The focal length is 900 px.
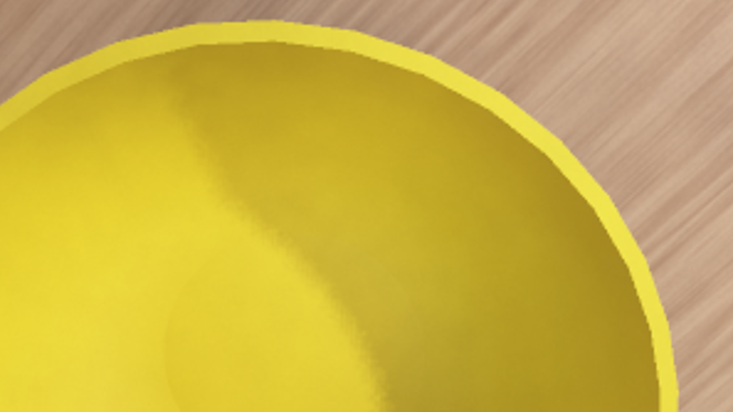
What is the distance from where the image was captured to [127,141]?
0.17 m

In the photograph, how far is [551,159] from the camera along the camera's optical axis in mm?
142

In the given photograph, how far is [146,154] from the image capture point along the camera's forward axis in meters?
0.17

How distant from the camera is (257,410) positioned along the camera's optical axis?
7.67 inches

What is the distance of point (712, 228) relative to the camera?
0.625ft

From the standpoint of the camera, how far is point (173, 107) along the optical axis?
161mm

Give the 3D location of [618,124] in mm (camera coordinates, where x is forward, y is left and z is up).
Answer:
(187, -52, 17)

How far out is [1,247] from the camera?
0.17 m

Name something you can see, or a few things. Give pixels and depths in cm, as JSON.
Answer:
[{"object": "bowl", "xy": [267, 388], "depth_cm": 19.4}]

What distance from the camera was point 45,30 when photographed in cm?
18.5
